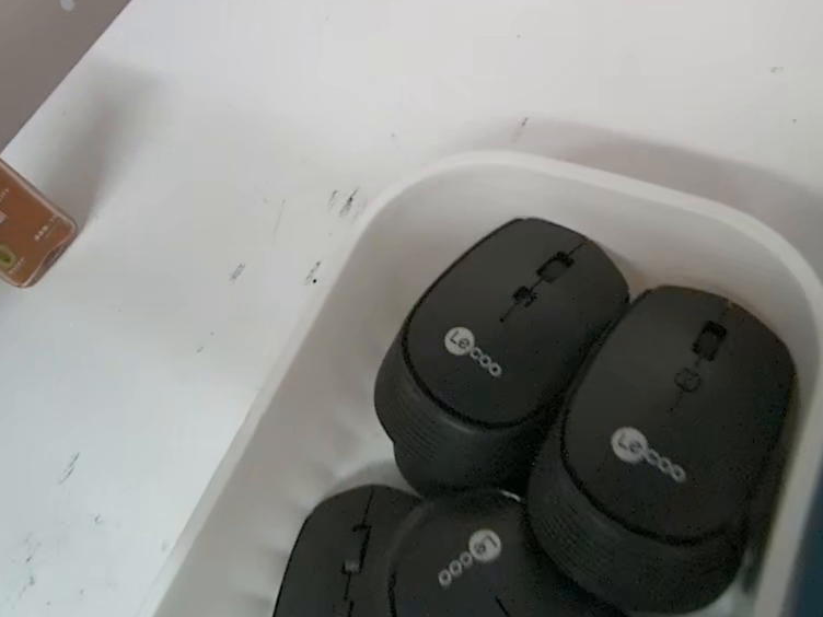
> The black mouse at (x=659, y=461) length? Tell me briefly.
Approximately 93 mm.
